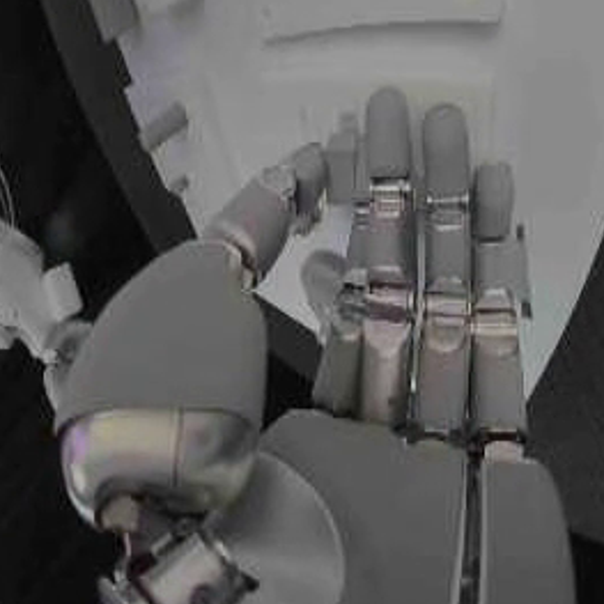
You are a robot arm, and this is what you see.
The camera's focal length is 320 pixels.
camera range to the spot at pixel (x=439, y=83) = 9.5 centimeters.
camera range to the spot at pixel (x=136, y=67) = 23.7 centimeters.
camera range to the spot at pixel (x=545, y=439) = 18.5 centimeters.
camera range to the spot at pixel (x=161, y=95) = 21.4 centimeters.
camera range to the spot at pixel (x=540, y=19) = 6.3 centimeters.
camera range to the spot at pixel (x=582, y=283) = 10.7 centimeters.
